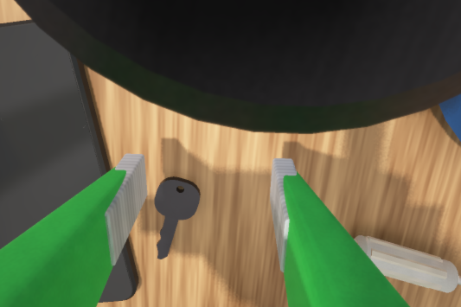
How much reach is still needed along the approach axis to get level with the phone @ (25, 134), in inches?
Close to 1.0 in.
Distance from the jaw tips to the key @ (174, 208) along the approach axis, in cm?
2.9 cm from the fingertips.
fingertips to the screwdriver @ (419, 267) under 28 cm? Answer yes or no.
yes
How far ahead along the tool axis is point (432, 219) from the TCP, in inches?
Estimated 1.3 in.
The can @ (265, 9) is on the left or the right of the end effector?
Right, that's it.
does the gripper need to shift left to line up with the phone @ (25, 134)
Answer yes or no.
yes
